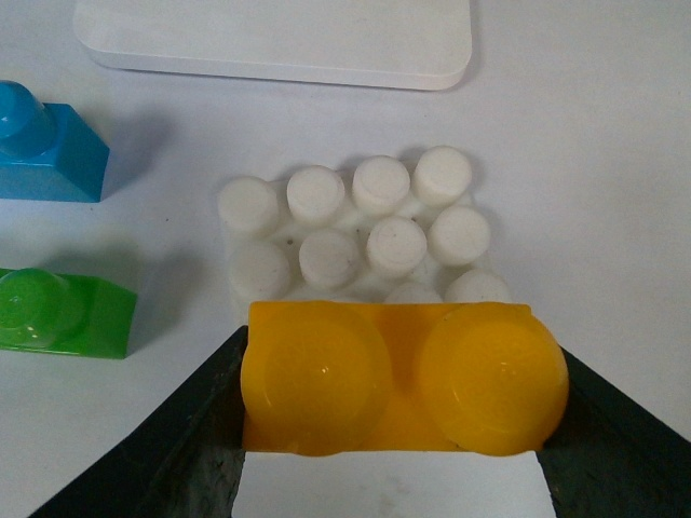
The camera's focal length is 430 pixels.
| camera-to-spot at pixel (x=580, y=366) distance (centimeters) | 8.4 |
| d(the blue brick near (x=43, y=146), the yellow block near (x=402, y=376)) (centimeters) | 18.0 |
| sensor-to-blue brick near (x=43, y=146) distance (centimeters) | 17.8 |
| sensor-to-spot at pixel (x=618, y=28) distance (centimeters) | 29.2 |
